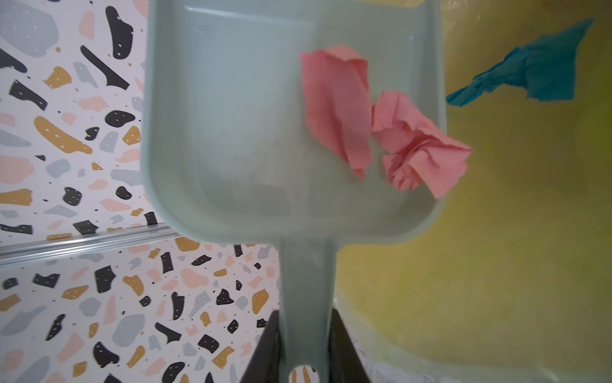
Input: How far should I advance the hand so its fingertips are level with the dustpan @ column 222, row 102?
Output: about 1.7 inches
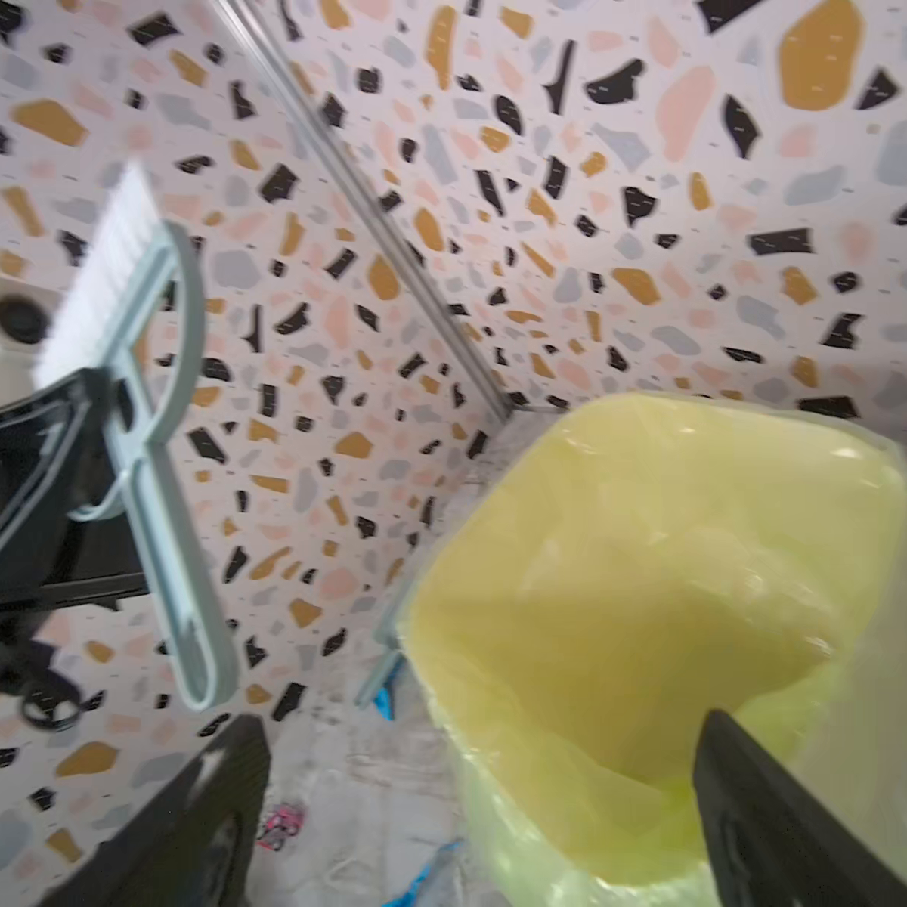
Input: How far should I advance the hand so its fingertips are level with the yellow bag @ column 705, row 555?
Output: about 8.3 inches
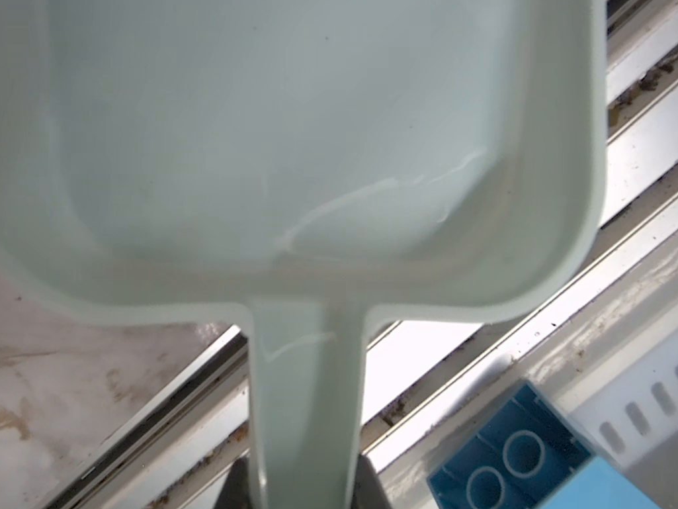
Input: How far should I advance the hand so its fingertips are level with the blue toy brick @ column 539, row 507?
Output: about 0.6 inches
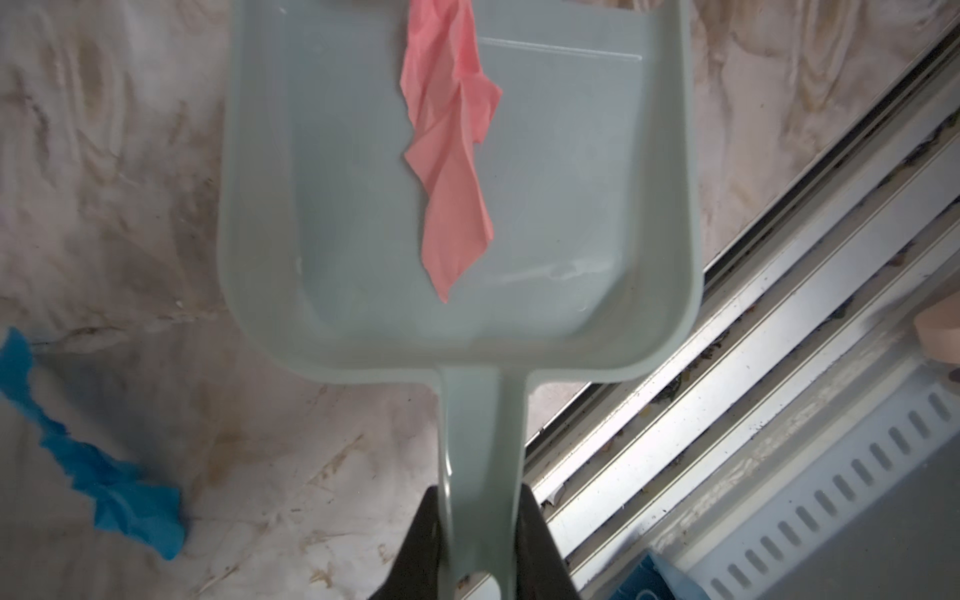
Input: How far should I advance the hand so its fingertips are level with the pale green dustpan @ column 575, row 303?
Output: about 1.4 inches
